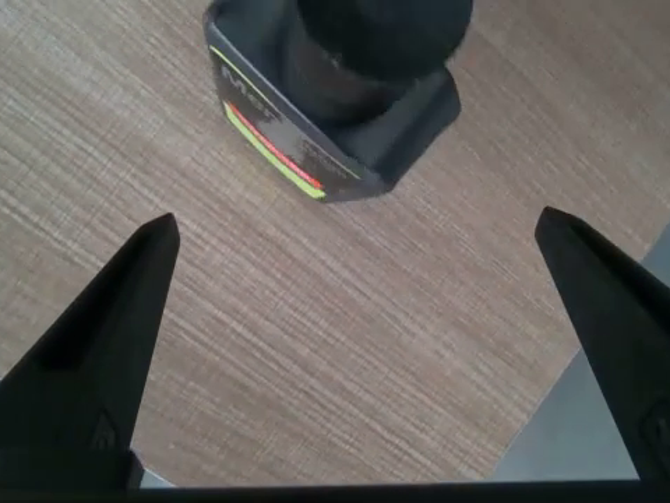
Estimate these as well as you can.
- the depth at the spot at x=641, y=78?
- 24.9 cm
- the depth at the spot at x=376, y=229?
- 22.5 cm
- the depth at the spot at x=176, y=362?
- 21.3 cm
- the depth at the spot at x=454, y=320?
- 24.0 cm
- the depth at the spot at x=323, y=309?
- 22.4 cm
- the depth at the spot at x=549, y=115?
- 23.9 cm
